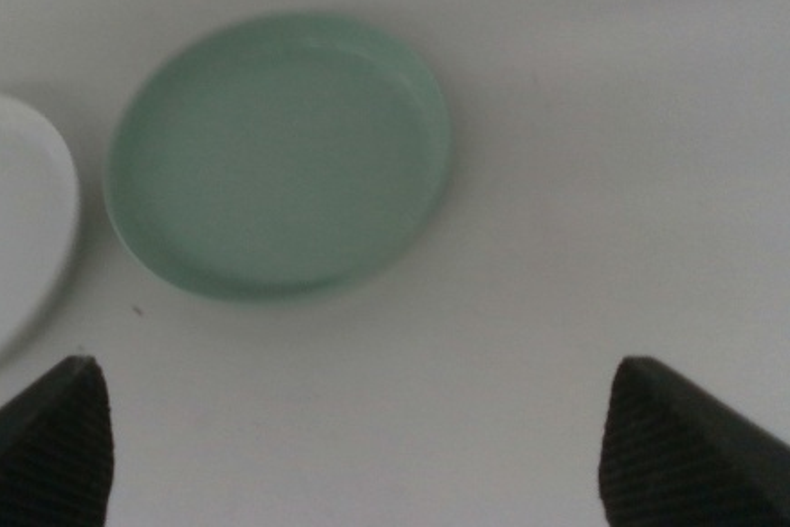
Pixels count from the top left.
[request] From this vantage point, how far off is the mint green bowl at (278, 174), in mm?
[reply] 432 millimeters
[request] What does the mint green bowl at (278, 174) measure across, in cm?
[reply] 18.1 centimeters
